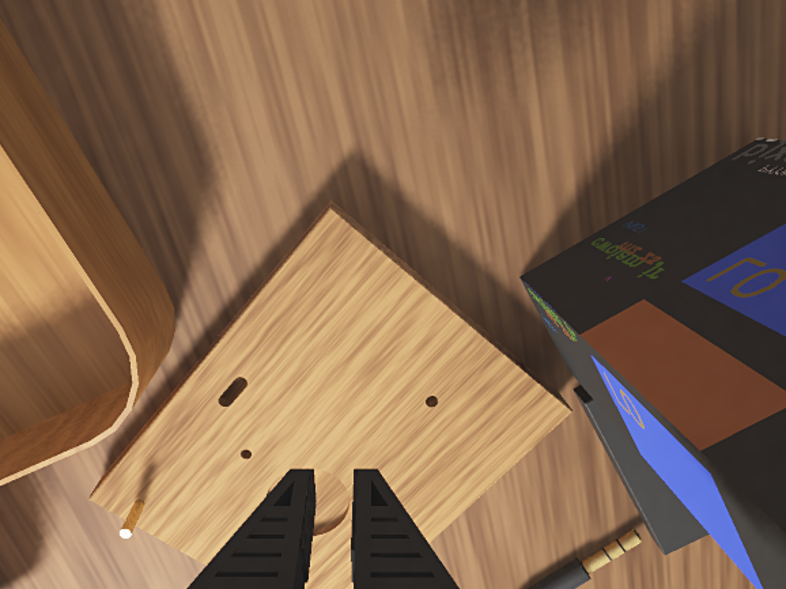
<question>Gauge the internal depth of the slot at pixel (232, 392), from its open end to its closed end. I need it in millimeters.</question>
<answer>8</answer>
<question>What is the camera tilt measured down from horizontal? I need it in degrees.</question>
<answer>71</answer>
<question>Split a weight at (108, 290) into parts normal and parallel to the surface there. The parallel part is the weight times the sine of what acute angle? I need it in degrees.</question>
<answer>90</answer>
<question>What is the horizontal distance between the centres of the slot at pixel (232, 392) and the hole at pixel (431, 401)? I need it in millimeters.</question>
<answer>76</answer>
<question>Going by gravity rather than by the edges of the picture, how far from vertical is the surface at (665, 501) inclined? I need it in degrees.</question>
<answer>90</answer>
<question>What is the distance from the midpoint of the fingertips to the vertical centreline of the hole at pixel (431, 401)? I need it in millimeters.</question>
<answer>40</answer>
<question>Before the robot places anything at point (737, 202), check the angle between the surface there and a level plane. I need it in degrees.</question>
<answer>90</answer>
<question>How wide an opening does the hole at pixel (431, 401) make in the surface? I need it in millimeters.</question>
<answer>5</answer>
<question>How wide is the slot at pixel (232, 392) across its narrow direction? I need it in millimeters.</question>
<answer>5</answer>
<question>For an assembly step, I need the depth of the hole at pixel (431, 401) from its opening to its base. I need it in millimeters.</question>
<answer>5</answer>
